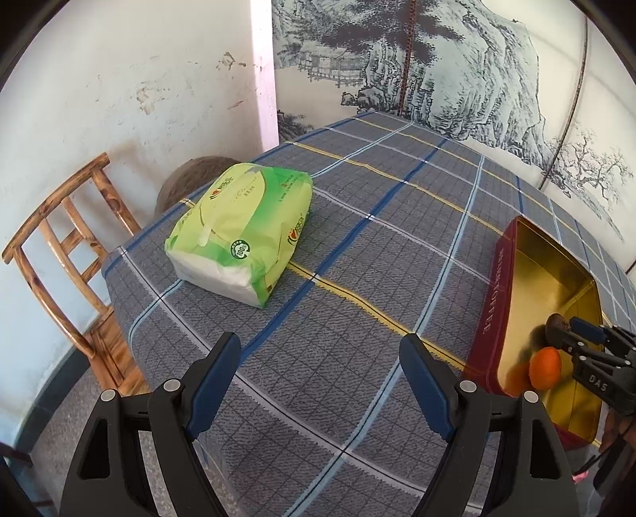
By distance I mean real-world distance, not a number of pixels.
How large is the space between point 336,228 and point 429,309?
12.8 cm

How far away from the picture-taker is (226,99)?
0.695m

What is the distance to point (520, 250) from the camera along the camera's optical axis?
9.87 inches

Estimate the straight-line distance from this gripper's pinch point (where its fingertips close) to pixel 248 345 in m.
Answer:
0.076

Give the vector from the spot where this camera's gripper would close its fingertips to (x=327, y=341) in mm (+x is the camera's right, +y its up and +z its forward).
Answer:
(7, -21, 53)

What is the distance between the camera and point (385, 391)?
160mm

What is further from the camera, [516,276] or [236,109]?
[236,109]

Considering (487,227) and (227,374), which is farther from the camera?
(487,227)

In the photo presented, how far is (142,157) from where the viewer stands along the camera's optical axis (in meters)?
0.570

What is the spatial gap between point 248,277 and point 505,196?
0.461 m

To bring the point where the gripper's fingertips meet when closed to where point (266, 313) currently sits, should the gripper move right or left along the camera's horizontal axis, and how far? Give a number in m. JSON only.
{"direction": "left", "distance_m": 0.044}

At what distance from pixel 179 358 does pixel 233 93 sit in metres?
0.930

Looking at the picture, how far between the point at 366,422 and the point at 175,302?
7.54 inches

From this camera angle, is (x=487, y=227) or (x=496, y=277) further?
(x=487, y=227)

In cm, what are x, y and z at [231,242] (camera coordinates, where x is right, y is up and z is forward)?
(-6.9, 2.1, 18.1)

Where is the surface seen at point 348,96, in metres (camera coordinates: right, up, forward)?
(0.094, 0.560, 0.646)

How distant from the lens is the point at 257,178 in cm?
20.8

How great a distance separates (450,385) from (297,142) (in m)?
0.434

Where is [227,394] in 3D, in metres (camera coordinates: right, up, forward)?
(-0.065, -0.090, 0.150)

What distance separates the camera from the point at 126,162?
0.531m

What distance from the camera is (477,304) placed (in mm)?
207

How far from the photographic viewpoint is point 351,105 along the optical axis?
66.3 centimetres

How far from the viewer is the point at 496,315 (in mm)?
163

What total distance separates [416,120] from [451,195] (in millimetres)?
439

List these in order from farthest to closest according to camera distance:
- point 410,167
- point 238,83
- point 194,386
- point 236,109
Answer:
1. point 236,109
2. point 238,83
3. point 410,167
4. point 194,386

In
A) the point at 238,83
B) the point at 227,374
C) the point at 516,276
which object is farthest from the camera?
the point at 238,83

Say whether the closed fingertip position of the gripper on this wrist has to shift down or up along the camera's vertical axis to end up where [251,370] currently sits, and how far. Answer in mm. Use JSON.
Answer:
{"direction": "down", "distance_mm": 40}
